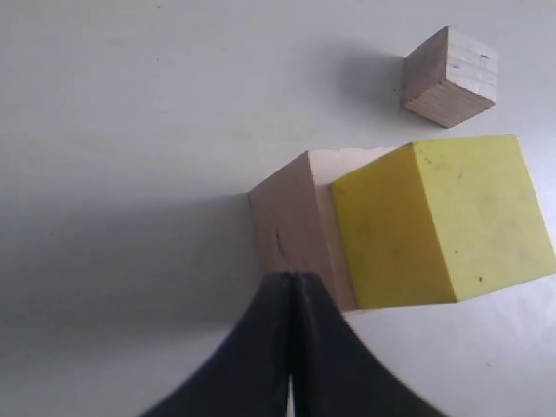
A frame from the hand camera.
Which half of the photo should I crop off to remove the plywood cube near (x=450, y=73), right or left? Return JSON.
Answer:
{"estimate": "right"}
If a hand at the photo's centre reaches for the yellow cube near (x=441, y=222), does it go right or left? Return JSON.
Answer:
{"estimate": "right"}
Using screen coordinates where y increases downward, is the dy needed to move a cursor from the plywood cube near (x=450, y=73) to the yellow cube near (x=441, y=222) negative or positive? Return JSON.
Answer:
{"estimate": "positive"}
If a radar at the camera scanned the scene, which of the plywood cube near (x=450, y=73) or the yellow cube near (x=441, y=222) would give the longer echo delay? Return JSON.
Answer:
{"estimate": "the plywood cube"}
